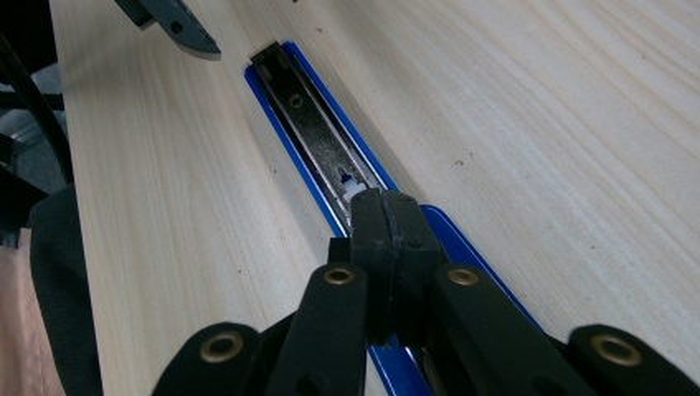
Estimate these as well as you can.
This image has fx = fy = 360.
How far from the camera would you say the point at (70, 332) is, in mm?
around 174 millimeters
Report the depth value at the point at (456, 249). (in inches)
around 4.5 inches
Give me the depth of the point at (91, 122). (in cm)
around 21.2 centimeters
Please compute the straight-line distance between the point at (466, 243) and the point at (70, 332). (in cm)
around 19.0 centimeters
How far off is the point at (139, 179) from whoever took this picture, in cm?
around 18.7 centimeters
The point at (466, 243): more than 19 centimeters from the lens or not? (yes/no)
no
